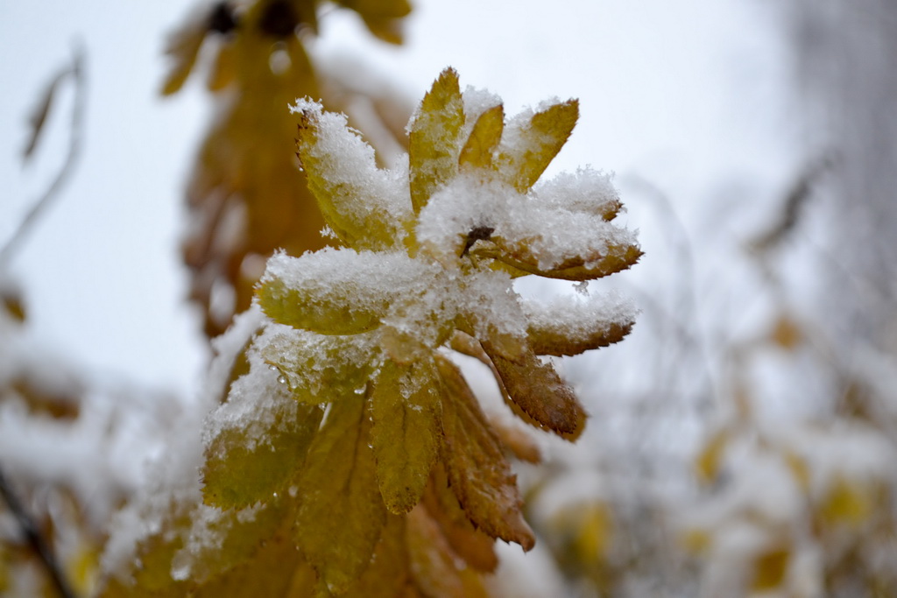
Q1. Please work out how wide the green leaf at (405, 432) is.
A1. around 9 millimetres

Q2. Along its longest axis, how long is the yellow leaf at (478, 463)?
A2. around 30 millimetres

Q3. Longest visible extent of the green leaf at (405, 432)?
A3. around 19 millimetres

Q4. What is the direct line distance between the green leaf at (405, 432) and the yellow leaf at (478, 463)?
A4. around 15 millimetres

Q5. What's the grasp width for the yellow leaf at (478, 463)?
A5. around 8 millimetres

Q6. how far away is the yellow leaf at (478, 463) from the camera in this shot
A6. around 111 millimetres

